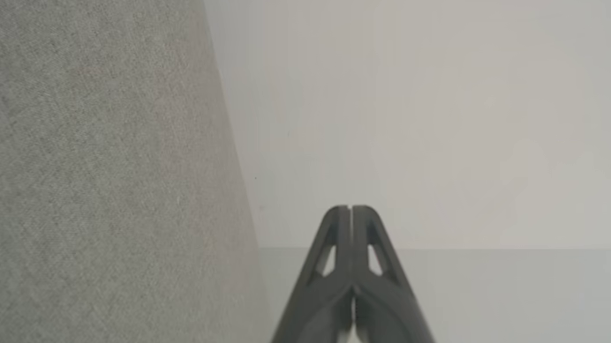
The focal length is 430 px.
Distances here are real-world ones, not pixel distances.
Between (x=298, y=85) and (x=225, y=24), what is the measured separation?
5.19 inches

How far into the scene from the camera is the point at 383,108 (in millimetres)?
642

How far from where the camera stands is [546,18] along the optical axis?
50.6 centimetres

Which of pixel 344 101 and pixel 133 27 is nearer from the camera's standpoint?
pixel 133 27

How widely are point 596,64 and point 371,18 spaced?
30.6 cm

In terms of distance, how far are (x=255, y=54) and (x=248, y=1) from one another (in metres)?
0.074

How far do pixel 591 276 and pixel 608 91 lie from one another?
16.38 inches

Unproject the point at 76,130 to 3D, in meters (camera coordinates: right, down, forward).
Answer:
(-0.103, -0.019, 0.208)

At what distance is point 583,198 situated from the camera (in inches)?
26.37

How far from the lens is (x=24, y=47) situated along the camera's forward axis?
0.582 ft

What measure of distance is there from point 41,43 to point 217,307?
0.266 m

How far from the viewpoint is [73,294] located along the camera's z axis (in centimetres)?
21.0

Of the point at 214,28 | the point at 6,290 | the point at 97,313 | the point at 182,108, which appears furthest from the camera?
the point at 214,28

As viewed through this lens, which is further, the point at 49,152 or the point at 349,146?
the point at 349,146

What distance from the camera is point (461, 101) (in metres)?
0.610

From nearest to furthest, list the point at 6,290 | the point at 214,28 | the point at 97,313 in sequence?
1. the point at 6,290
2. the point at 97,313
3. the point at 214,28

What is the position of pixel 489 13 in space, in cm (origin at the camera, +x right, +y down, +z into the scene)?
(23.7, -20.4, 52.4)

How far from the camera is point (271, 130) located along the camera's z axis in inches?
27.39

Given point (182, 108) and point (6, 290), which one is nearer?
point (6, 290)

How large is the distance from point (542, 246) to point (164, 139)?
28.09 inches

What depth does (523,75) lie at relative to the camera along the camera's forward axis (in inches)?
22.10

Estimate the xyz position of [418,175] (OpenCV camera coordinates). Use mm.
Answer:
(188, 7, 706)

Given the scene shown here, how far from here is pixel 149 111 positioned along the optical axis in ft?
0.886
